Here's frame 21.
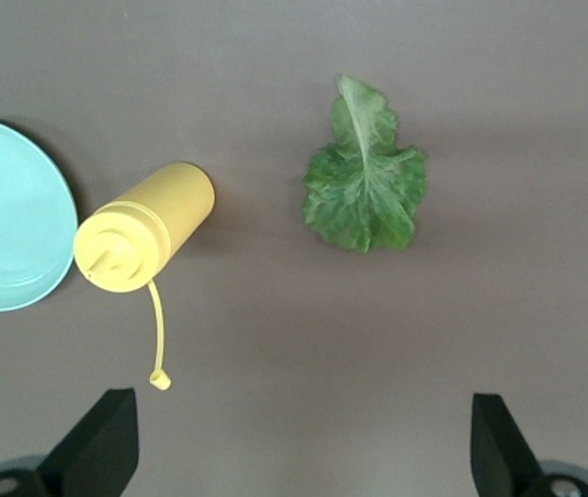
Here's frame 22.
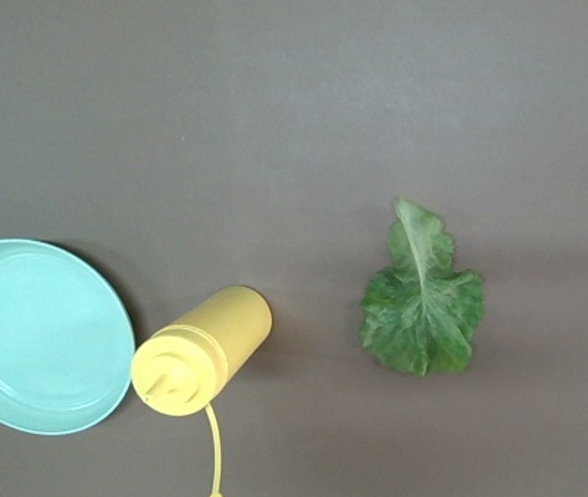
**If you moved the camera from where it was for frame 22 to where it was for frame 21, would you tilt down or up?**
down

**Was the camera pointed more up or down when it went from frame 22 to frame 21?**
down

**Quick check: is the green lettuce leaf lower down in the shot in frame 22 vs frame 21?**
yes

